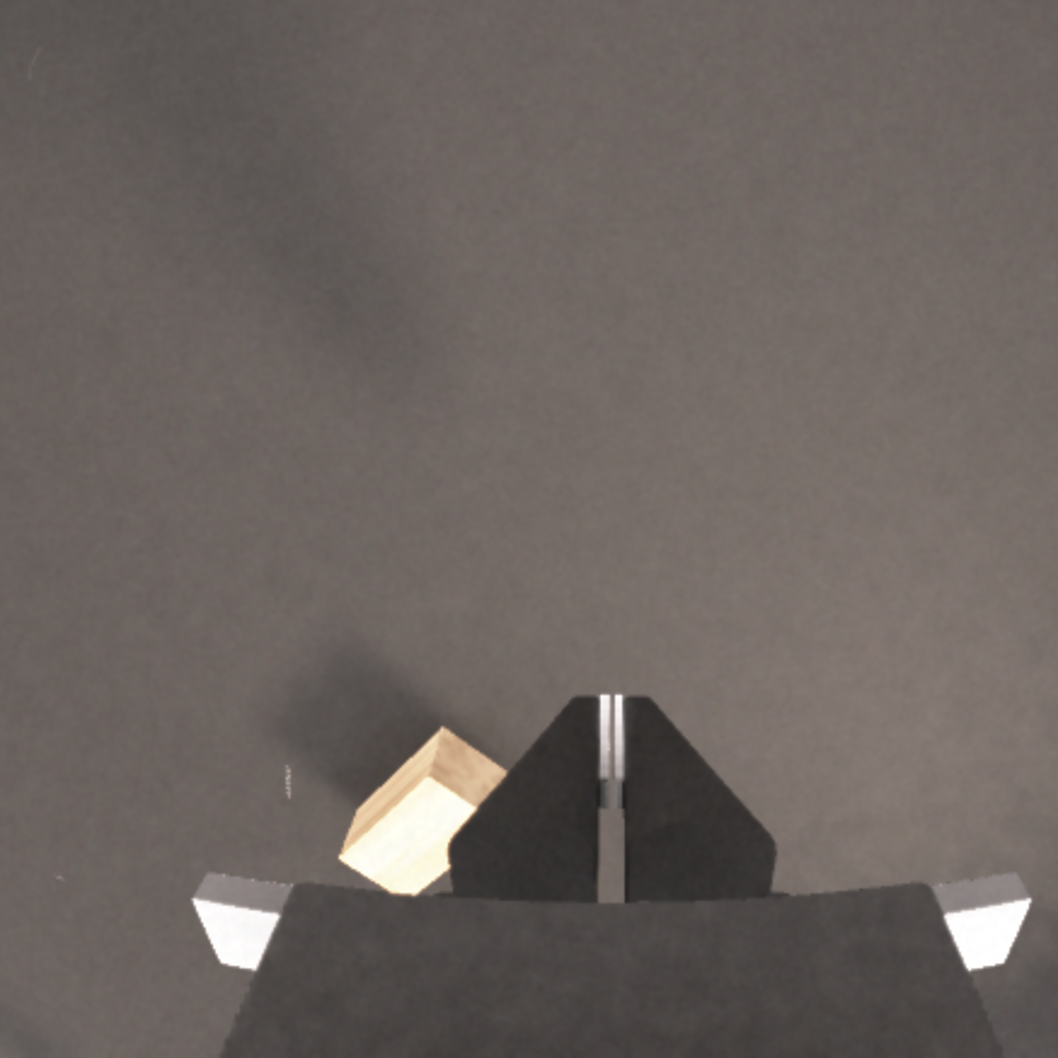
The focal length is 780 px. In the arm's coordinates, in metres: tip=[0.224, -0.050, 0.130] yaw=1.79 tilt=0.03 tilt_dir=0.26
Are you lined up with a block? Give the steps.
Block: pixel (420, 814)
Going straight down, the gripper lands at: (611, 609)
Error right in the picture ≈ -0.044 m
Error up in the picture ≈ -0.044 m
Picture right, in the arm's axes = (cos(yaw), sin(yaw)) = (cos(1.79), sin(1.79)) = (-0.217, 0.976)
Picture up, in the arm's axes = (-sin(yaw), cos(yaw)) = (-0.976, -0.217)
Move = error right × picture right + error up × picture up = -0.044 × (-0.217, 0.976) + (-0.044) × (-0.976, -0.217) = (0.052, -0.033) m
Target = tip + move = (0.224, -0.050) + (0.052, -0.033) = (0.276, -0.083) m
Length of the move = √(0.052² + (-0.033)²) = 0.062 m
Lined up (within 0.02 m)? 0.062 ≥ 0.02, so no
